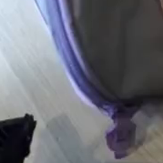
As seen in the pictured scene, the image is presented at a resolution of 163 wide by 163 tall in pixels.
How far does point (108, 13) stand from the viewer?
0.158 meters

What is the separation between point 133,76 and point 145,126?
6.8 cm

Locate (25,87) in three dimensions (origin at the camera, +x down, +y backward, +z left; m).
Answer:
(0.005, -0.258, 0.042)

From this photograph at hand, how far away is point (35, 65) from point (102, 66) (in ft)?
0.366

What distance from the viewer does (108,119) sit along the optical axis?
0.760 ft

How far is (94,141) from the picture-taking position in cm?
23.4

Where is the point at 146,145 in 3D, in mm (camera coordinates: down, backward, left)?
(43, -221, -44)

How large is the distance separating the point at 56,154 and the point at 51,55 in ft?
0.242

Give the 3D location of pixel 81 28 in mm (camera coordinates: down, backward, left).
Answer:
(-27, -172, 0)

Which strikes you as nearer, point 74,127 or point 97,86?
point 97,86

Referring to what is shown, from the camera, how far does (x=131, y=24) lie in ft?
0.550

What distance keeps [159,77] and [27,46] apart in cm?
12.1

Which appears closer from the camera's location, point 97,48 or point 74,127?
point 97,48

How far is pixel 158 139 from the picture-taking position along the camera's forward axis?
218mm

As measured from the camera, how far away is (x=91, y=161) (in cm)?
23.4

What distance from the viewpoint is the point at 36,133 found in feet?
0.825

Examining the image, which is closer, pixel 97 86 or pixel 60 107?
pixel 97 86

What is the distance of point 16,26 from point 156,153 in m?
0.143

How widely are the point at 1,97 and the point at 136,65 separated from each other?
135mm

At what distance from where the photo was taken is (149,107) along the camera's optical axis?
0.725 ft

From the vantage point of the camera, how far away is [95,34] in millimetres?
155
